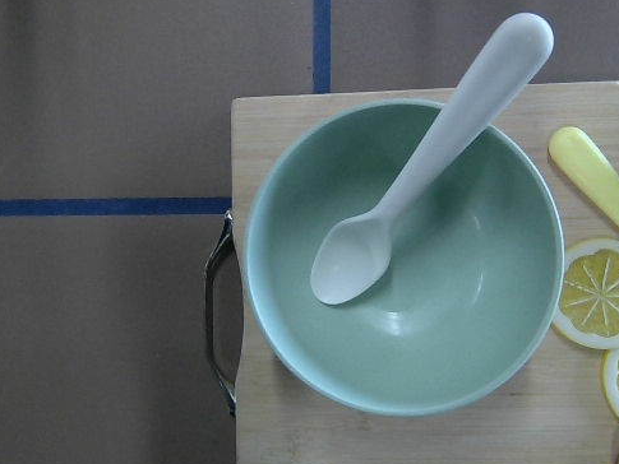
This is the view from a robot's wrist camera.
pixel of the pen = Not in this picture.
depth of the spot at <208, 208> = 35.0cm.
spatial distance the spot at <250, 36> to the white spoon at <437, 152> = 15.6cm.
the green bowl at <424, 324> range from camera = 29.7cm.
